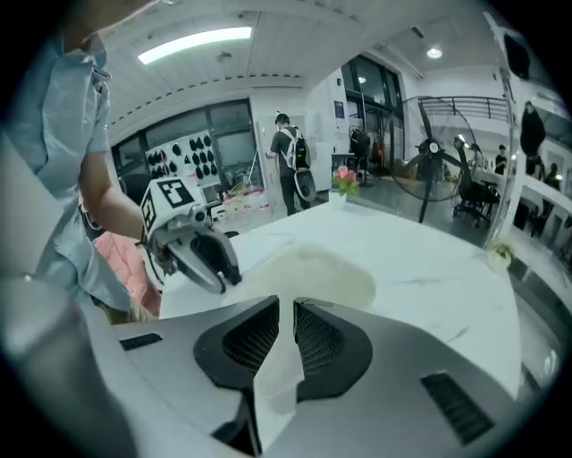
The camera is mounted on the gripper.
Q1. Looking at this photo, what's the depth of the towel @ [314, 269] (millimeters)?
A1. About 254 mm.

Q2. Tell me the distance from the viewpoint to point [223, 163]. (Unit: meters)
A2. 2.657 m from the camera.

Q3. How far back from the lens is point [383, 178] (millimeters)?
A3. Depth: 3608 mm.

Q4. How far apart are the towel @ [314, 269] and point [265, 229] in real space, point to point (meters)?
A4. Approximately 0.229 m.

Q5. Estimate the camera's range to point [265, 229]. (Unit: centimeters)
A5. I'd say 43.2 cm.

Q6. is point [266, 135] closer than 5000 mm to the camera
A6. yes

